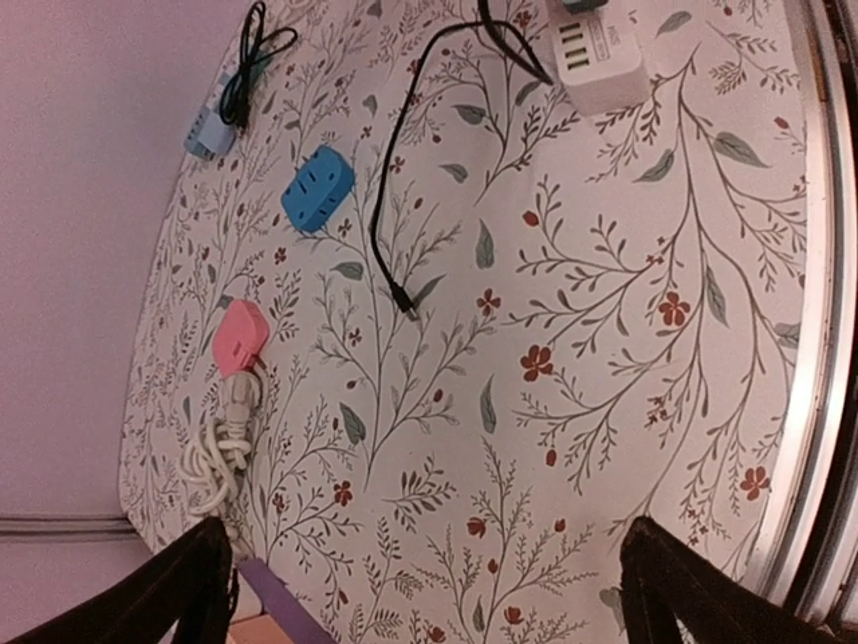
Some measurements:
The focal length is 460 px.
Prompt: Is it false or true that the white plug at <599, 57> lies on the side of the blue plug at <323, 181> opposite the right?
[A] false
[B] true
Response: [A]

Prompt: Suppose the white plug at <599, 57> is dragged straight away from the blue plug at <323, 181>. Which way does it move in the camera's view, left or right?
[A] right
[B] left
Response: [A]

Prompt: Reading the photo row by row from the top, which of the white plug at <599, 57> or the blue plug at <323, 181> would you reach first?
[A] the blue plug
[B] the white plug
Response: [B]

